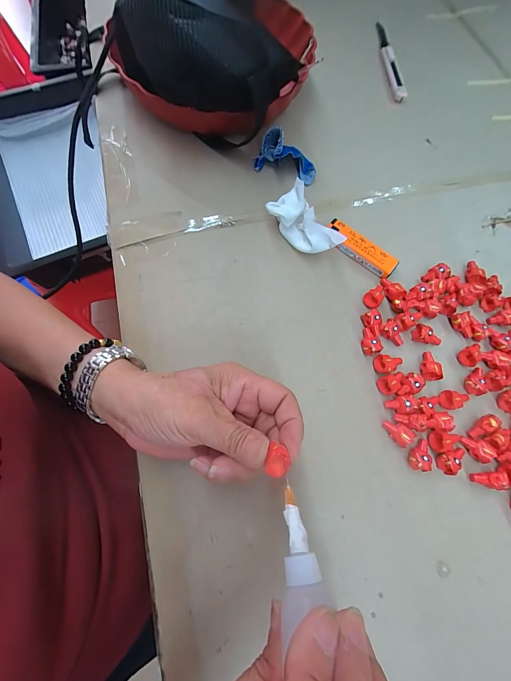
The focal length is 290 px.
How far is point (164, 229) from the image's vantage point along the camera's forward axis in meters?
0.302

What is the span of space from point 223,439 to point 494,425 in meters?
0.229

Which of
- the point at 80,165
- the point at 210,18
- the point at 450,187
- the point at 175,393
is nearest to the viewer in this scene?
the point at 175,393

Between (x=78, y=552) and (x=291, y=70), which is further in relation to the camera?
(x=291, y=70)

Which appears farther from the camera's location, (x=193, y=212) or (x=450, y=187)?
(x=450, y=187)

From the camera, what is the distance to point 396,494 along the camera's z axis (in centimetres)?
23.4

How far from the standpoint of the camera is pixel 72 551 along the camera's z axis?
0.200m

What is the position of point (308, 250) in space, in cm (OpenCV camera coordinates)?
(5.2, -9.0, 28.4)

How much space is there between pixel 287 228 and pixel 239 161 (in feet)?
0.386

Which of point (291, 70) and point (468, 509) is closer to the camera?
point (468, 509)

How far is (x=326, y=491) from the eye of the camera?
234mm

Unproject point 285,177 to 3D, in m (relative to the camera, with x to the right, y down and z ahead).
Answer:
(0.034, -0.189, 0.331)

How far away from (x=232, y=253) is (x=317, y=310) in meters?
0.106

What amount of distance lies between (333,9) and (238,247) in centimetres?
66.6

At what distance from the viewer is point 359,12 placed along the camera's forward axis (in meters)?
0.589

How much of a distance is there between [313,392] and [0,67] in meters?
1.330

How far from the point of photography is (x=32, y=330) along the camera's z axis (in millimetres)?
230

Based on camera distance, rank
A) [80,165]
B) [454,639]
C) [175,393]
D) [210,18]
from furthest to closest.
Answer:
[80,165] → [210,18] → [454,639] → [175,393]

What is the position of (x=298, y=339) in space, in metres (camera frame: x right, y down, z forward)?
(0.041, -0.001, 0.271)

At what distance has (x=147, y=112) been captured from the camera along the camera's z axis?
1.105 feet

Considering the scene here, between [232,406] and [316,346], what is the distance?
0.368 feet

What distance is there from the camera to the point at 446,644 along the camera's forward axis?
0.203 m

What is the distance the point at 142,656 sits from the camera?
318mm
